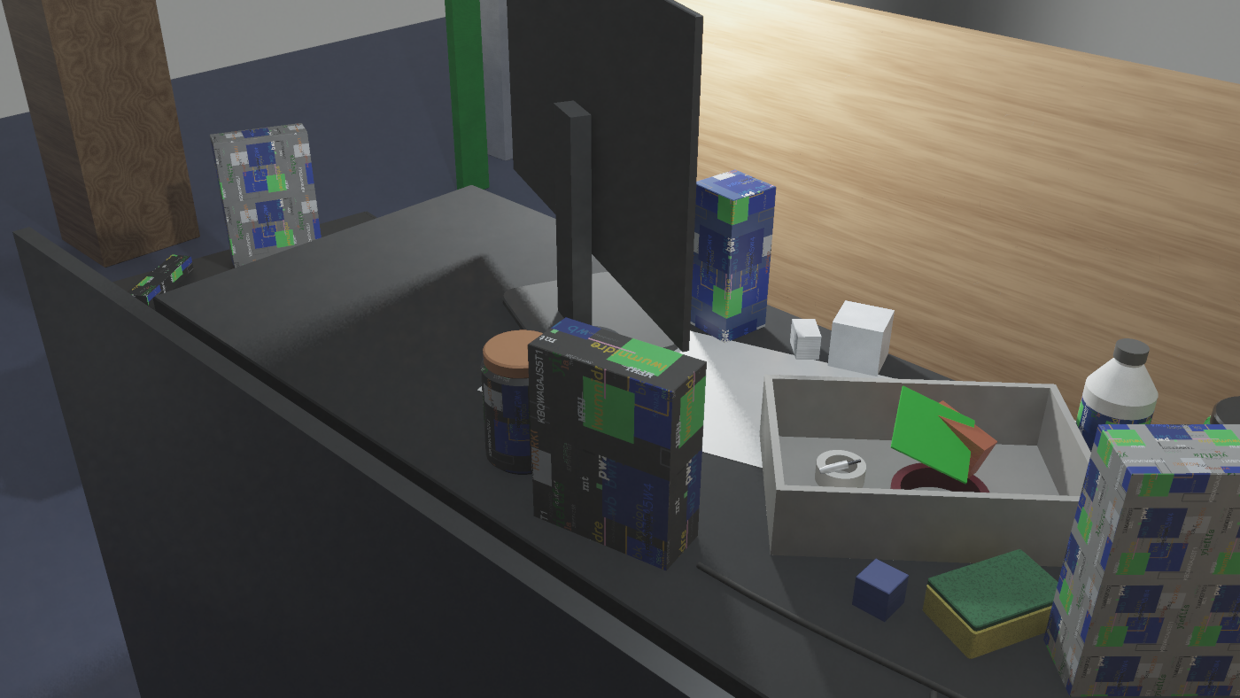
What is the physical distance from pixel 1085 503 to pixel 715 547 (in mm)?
337

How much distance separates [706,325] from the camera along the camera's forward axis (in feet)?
4.723

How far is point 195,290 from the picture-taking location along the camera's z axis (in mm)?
1536

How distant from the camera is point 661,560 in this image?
1.056m

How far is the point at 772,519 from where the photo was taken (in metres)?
1.067

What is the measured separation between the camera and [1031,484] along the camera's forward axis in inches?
46.18

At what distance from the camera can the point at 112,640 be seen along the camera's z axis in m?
2.207

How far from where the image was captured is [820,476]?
1161 millimetres

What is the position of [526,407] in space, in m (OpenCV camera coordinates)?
(-0.092, 0.058, 1.139)

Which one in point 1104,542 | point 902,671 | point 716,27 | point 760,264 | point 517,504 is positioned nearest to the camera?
point 1104,542

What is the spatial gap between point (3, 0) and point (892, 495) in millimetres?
3289

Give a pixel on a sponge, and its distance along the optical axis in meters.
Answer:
[991, 602], 0.972 meters

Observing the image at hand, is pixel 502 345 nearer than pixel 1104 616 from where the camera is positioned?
No

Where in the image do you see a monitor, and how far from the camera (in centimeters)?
(609, 159), 127.9 centimeters

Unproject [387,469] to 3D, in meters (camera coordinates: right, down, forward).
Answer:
(-0.193, 0.100, 0.965)

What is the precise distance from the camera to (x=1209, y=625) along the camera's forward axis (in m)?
0.895

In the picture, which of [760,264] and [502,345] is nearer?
[502,345]

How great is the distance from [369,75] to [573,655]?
4870 mm

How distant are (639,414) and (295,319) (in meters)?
0.646
